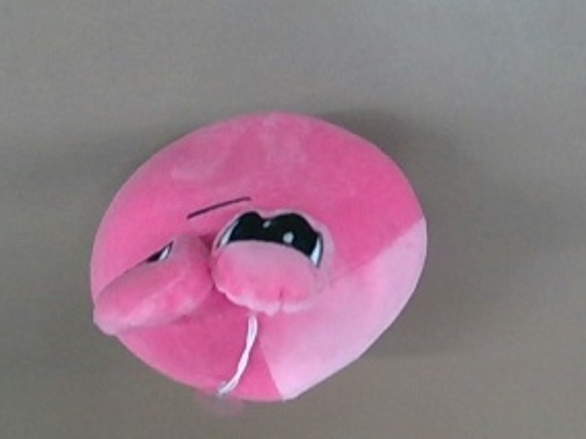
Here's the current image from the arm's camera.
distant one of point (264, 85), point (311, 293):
Point (264, 85).
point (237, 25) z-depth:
0.510 m.
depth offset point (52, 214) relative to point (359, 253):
0.144 m.
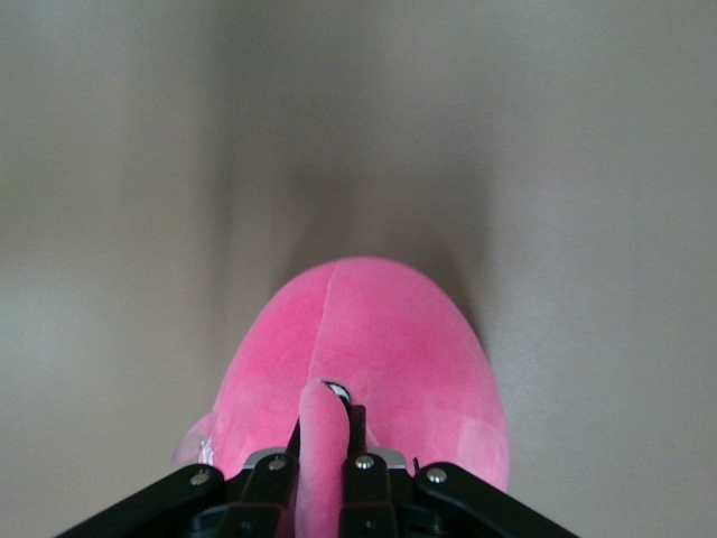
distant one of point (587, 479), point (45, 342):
Point (45, 342).
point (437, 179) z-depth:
0.295 m.
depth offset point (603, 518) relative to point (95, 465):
-0.091 m.
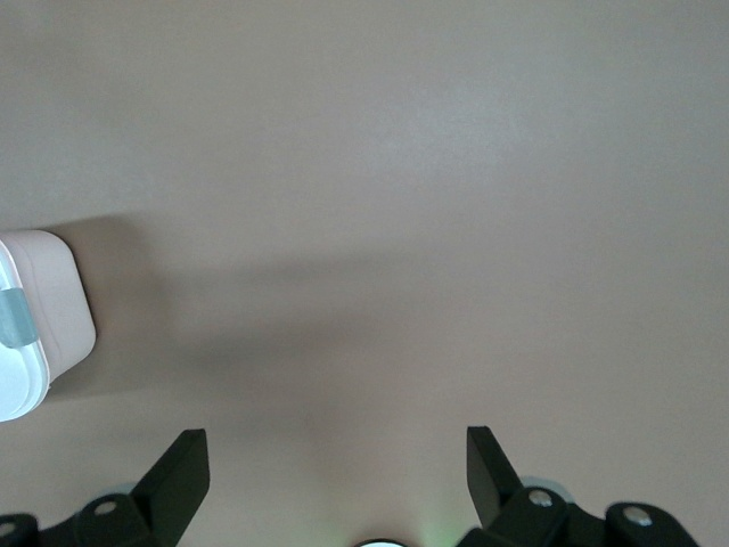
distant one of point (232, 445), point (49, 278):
Point (232, 445).
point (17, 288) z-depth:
0.492 m.
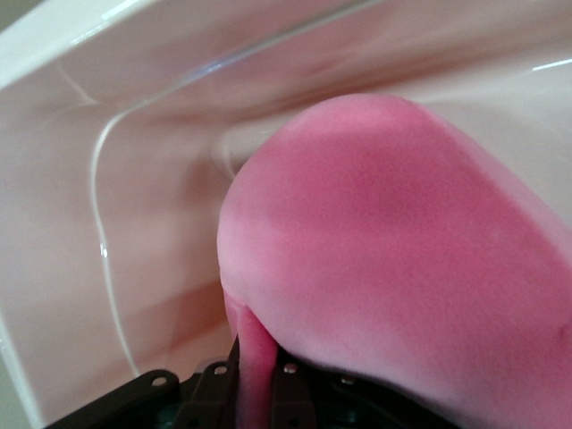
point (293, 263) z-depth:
0.121 m.
